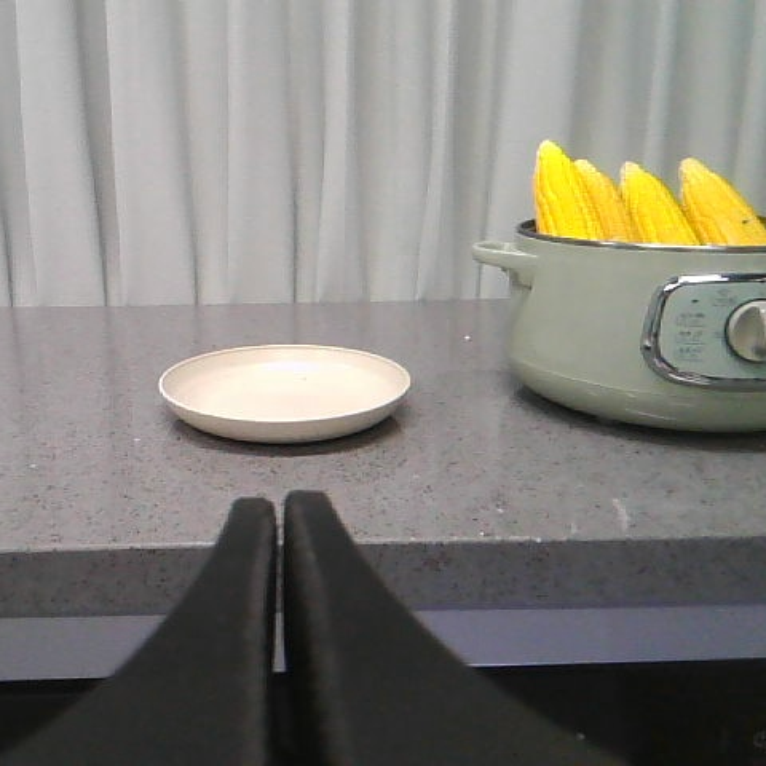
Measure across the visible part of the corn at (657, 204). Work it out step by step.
Real size ≈ 3.6 cm
Opposite edges: (633, 217), (673, 197)
Size in pixels = √((673 − 633)² + (217 − 197)²) = 45 px
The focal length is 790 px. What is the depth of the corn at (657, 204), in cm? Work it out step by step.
Depth = focal length × real size / size in pixels = 790 × 3.6 / 45 = 63.2 cm
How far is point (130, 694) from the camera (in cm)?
7.0
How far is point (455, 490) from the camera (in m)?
0.479
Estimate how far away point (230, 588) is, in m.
0.089
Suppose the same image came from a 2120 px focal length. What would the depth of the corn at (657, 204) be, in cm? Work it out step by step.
Depth = focal length × real size / size in pixels = 2120 × 3.6 / 45 = 169.6 cm
